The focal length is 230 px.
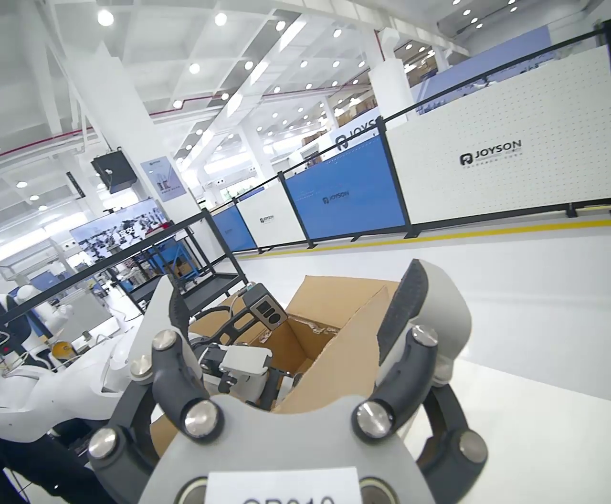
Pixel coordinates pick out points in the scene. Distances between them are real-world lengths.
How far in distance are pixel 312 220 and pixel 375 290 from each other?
8.623 feet

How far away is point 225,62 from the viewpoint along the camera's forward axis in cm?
506.2

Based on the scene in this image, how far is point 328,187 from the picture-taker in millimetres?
2676

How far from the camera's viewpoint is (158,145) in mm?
3741

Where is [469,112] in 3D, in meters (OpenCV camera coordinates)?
(1.303, -1.064, 1.653)

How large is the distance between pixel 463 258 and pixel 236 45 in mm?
6043

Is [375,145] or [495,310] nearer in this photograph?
[495,310]

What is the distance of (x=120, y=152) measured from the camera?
3526mm

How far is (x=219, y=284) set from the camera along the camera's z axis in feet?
3.661

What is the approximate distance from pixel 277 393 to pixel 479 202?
2364 mm

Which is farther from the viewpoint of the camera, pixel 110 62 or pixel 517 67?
pixel 110 62

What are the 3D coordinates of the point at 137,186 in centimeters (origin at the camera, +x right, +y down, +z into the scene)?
(-268.1, -107.1, 375.3)

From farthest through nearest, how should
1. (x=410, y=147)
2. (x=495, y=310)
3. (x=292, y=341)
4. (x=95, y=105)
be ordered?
1. (x=95, y=105)
2. (x=410, y=147)
3. (x=495, y=310)
4. (x=292, y=341)

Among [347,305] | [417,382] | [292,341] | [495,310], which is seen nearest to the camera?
[417,382]

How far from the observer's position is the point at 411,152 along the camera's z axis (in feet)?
6.688

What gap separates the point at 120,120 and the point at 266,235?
297.1 centimetres

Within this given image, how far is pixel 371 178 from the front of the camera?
2.349 metres

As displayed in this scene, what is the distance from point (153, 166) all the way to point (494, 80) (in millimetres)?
4360

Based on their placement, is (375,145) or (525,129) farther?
(375,145)

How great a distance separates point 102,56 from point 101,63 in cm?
13.2

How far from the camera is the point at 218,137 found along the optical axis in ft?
19.774

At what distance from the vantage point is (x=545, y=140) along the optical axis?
145.2 centimetres

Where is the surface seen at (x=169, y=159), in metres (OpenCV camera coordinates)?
(-2.186, -1.539, 3.807)
